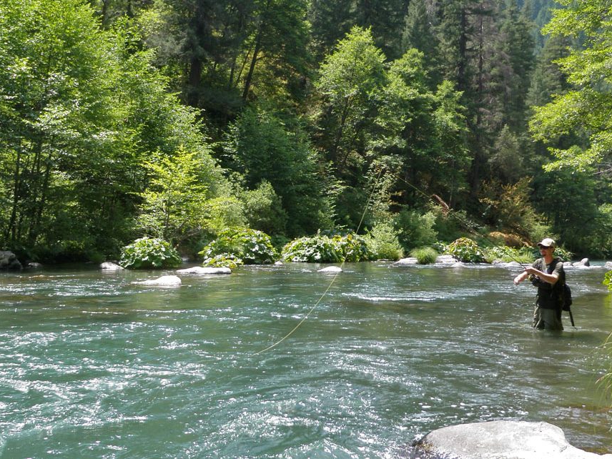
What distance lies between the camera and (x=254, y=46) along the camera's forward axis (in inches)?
1395

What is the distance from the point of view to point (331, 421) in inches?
170

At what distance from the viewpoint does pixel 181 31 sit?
30441 millimetres

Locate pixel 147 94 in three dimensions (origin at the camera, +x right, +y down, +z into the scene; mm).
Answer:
(-7020, -6000, 24297)

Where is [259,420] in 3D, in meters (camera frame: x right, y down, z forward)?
(-0.36, 1.53, 4.30)

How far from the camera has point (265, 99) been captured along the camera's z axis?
3310cm

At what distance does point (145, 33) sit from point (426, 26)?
77.4 ft

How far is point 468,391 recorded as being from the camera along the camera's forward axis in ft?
16.5

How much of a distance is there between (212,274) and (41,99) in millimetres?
8715

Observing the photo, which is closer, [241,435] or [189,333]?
[241,435]

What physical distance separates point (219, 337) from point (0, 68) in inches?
584

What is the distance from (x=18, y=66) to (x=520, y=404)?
724 inches

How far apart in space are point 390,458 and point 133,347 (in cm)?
409

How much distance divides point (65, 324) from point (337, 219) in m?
25.2

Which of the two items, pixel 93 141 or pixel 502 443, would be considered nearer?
pixel 502 443

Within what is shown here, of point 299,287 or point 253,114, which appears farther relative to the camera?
point 253,114

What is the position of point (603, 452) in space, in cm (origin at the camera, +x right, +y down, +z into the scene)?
(198, 149, 346)

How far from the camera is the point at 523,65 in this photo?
4984cm

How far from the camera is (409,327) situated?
27.3 ft

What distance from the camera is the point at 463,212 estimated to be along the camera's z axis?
3730 centimetres

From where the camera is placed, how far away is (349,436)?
3992 mm

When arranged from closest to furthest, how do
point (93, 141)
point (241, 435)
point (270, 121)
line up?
point (241, 435)
point (93, 141)
point (270, 121)

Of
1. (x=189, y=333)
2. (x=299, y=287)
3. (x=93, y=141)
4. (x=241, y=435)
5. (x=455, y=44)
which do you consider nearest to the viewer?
(x=241, y=435)
